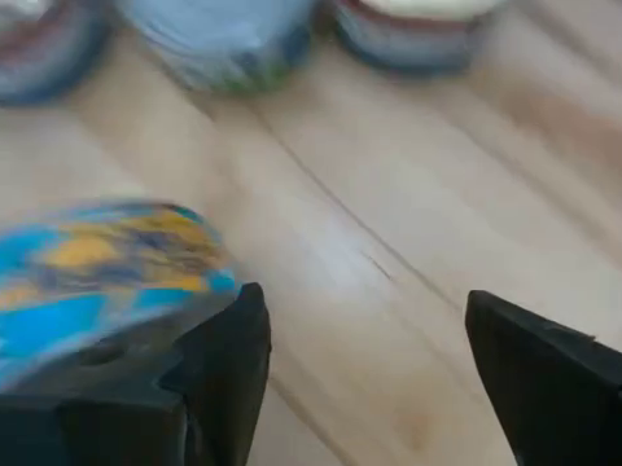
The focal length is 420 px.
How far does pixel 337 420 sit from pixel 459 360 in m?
0.05

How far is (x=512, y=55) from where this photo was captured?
19.0 centimetres

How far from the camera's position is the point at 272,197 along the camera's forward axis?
18.4 cm

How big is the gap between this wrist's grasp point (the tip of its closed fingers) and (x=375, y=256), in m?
0.07

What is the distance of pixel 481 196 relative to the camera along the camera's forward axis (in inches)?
6.85

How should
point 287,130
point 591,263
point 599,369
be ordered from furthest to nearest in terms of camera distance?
point 287,130
point 591,263
point 599,369

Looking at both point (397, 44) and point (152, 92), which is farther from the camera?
point (152, 92)

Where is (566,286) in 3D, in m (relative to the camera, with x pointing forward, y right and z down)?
(0.160, 0.100, 0.021)

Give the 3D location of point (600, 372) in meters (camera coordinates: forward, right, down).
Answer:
(0.062, 0.045, 0.021)

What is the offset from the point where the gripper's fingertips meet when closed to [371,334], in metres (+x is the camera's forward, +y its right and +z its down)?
(0.056, 0.007, 0.020)

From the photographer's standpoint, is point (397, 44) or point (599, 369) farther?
point (397, 44)

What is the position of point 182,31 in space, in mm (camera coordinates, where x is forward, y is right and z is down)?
(173, -51, -81)

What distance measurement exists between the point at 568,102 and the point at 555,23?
42 millimetres

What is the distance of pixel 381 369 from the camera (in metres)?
0.16

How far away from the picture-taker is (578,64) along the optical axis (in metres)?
0.18

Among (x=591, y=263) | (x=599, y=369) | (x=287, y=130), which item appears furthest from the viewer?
(x=287, y=130)

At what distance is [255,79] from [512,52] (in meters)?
0.12

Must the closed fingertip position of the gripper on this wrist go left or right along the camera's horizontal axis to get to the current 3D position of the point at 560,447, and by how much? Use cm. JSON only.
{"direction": "right", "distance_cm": 2.6}

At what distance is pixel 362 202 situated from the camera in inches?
7.04

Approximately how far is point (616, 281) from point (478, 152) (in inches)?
2.94

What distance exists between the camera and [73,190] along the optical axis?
194mm

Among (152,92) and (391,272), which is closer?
(391,272)

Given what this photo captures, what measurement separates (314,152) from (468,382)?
0.11m

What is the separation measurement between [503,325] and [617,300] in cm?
10.6

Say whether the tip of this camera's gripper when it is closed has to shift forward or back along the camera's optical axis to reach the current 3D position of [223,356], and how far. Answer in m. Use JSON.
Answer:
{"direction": "back", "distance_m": 0.035}

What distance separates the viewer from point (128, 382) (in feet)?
0.20

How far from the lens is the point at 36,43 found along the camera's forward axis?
0.579ft
